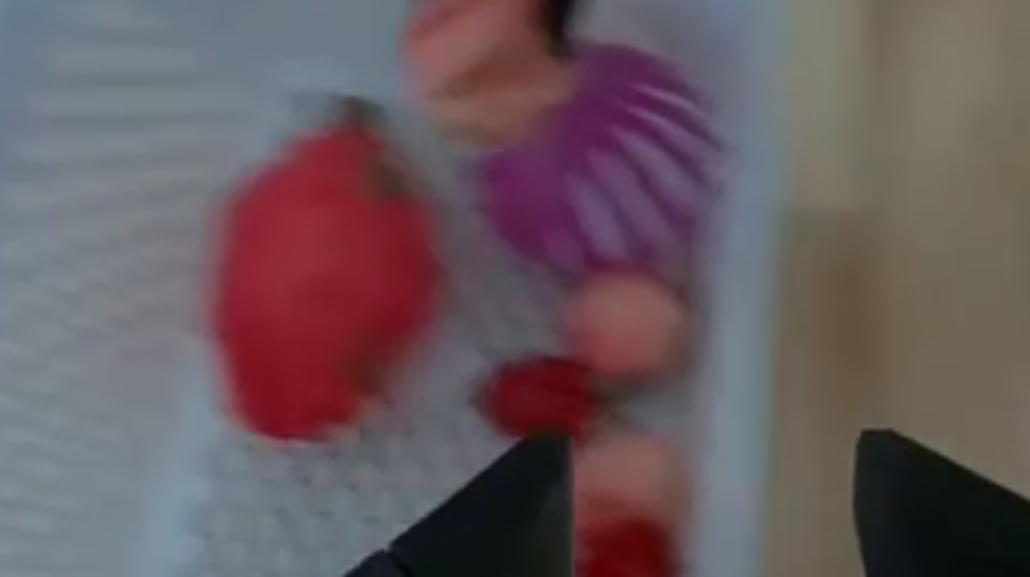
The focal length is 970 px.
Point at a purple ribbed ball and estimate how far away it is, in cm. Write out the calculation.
Location: (605, 159)
Endpoints: (584, 276), (609, 46)
Apparent size = sqrt((609 - 584)^2 + (276 - 46)^2) = 231 px
Real size: about 5.4 cm
Distance = focal length * real size / apparent size = 970 * 5.4 / 231 = 22.7 cm
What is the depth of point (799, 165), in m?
0.275
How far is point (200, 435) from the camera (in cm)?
25.0
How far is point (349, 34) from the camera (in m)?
0.267
